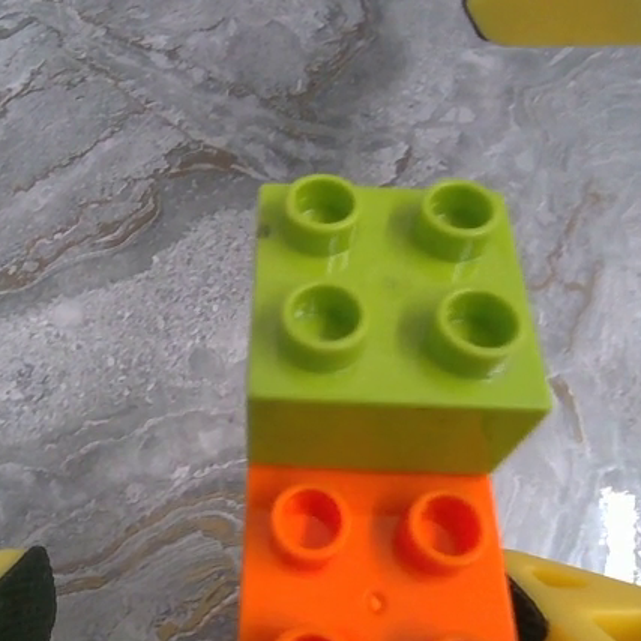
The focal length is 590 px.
**Grasp planning: width of the lime green brick at pixel <395, 353>? Measure in inches. Format: JSON**
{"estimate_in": 1.2}

**How far is the orange brick at pixel <379, 616> to the lime green brick at pixel <395, 353>? Measure in inches. Format: JSON**
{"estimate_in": 1.1}

